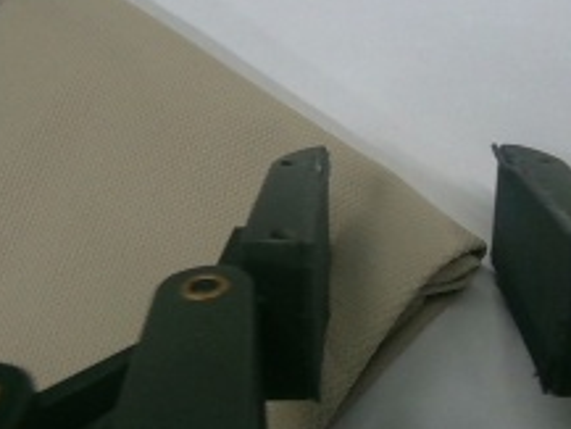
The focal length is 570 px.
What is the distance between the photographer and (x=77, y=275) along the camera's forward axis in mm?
129

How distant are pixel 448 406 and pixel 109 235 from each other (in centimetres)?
8.1

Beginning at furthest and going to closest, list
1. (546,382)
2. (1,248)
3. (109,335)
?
(1,248), (109,335), (546,382)

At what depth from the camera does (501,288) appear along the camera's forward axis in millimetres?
94

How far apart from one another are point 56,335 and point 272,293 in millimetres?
64

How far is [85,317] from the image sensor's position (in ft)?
0.403

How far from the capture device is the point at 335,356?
0.314 ft

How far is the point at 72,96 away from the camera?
160 mm

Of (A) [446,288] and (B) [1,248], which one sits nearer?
(A) [446,288]

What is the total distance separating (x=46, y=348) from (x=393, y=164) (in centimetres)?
7.9

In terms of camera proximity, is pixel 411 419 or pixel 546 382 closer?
pixel 546 382

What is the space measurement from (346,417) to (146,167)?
7.5cm

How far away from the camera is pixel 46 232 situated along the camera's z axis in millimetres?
138

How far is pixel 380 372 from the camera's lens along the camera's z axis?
0.324ft

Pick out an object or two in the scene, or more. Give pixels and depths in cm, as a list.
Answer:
- cloth [56, 185]: 14.6 cm

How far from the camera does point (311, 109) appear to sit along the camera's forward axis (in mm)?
132

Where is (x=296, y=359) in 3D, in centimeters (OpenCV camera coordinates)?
(0.2, 2.0, 8.0)

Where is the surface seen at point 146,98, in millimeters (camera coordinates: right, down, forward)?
(-34, -29, 151)
